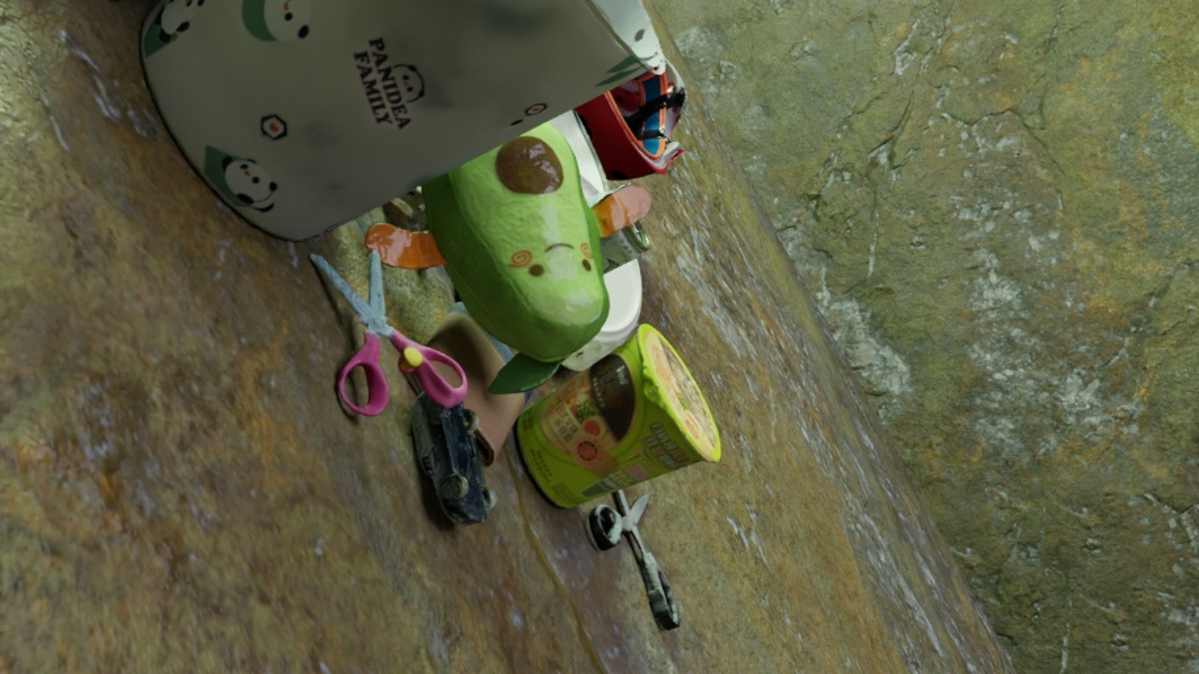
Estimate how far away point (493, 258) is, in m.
0.807
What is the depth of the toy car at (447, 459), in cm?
75.4
